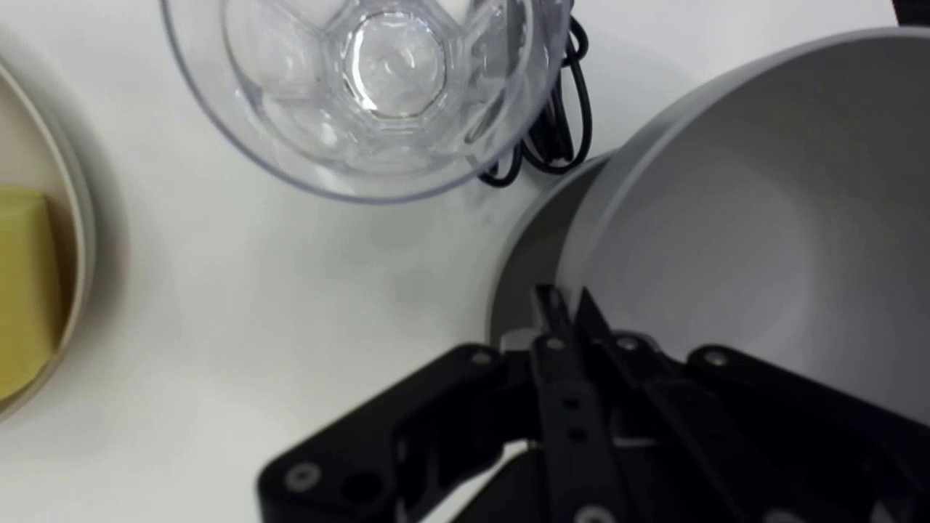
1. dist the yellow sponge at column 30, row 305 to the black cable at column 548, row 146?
Around 234 mm, point to point.
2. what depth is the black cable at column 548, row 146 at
266 mm, roughly.
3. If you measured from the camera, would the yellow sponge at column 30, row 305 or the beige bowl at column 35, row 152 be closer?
The yellow sponge is closest.
